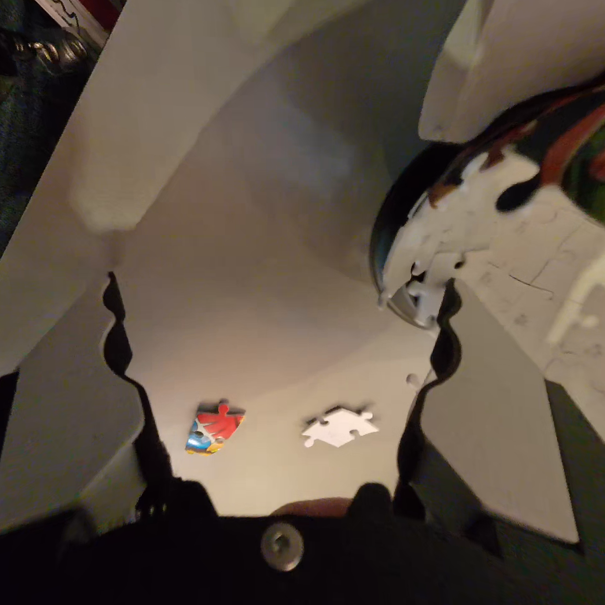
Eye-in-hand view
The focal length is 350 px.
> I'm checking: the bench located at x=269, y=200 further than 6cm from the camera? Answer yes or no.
yes
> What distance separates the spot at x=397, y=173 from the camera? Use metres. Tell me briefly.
Along the camera's viewing axis, the spot at x=397, y=173 is 0.134m out.
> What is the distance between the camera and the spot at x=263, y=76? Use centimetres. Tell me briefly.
Relative to the camera, the spot at x=263, y=76 sits at a depth of 11.3cm.
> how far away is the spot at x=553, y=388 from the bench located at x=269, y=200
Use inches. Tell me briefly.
The spot at x=553, y=388 lies at a distance from the bench located at x=269, y=200 of about 4.1in.
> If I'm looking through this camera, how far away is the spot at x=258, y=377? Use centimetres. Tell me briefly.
From the lens, the spot at x=258, y=377 is about 18.0cm away.
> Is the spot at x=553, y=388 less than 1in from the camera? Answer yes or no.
no
